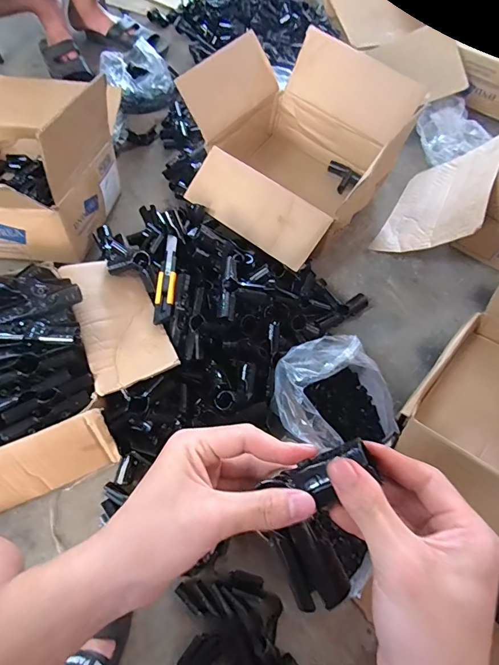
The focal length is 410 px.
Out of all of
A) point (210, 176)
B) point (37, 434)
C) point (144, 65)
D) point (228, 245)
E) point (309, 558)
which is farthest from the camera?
point (144, 65)

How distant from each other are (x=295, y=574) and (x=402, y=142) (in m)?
0.897

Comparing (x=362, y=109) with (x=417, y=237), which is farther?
(x=362, y=109)

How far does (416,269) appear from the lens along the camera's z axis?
3.227 ft

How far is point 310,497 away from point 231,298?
19.30 inches

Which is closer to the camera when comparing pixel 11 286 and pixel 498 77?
pixel 11 286

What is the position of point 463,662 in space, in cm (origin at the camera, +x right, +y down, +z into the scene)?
(10.1, 15.5, 19.0)

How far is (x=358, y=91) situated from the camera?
3.228ft

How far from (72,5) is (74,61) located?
0.663 ft

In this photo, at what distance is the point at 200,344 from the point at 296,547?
0.482 metres

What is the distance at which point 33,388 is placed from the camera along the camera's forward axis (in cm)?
61.2

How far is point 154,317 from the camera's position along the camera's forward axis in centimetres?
70.7

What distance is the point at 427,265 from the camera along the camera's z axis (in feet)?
3.242

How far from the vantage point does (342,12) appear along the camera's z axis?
1.461 meters

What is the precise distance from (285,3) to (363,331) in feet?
3.912

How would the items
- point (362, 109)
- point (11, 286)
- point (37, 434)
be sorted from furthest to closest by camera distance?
point (362, 109) > point (11, 286) > point (37, 434)

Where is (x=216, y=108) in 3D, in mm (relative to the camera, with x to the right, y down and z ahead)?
(-74, -509, 920)

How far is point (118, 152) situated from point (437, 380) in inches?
37.85

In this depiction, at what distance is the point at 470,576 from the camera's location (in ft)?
0.695

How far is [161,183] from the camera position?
3.418ft

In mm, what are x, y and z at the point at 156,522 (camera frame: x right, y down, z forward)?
(-52, 106, 226)

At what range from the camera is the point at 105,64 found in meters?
1.130

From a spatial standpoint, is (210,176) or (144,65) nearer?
(210,176)
